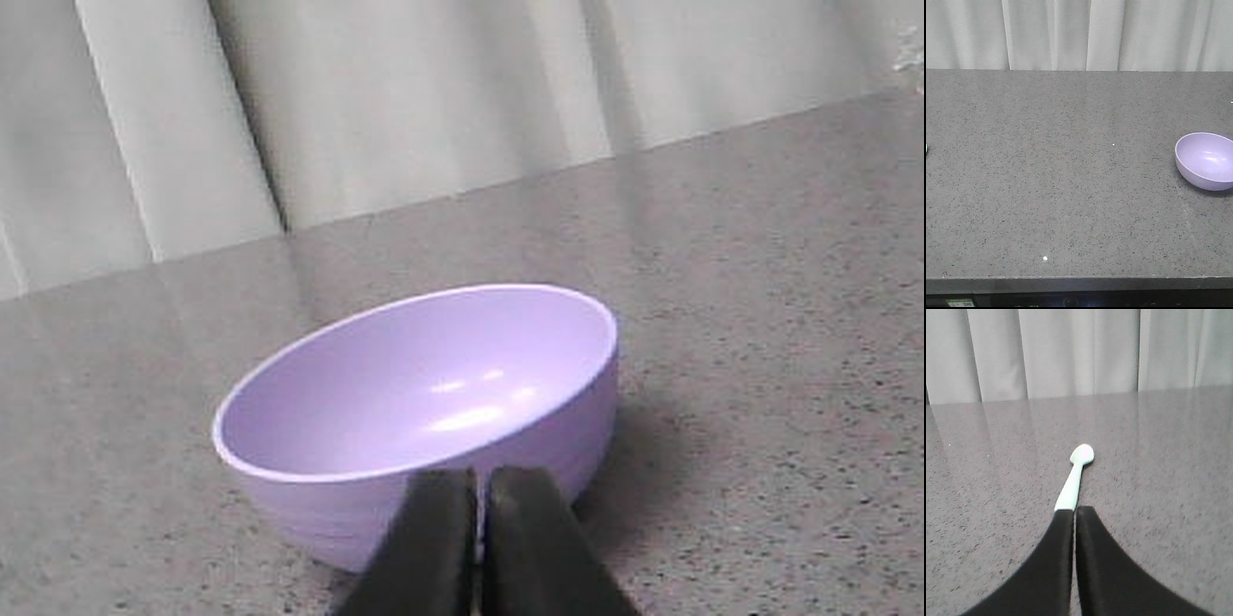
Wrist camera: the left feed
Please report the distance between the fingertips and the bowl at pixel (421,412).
Estimated at 0.311 m.
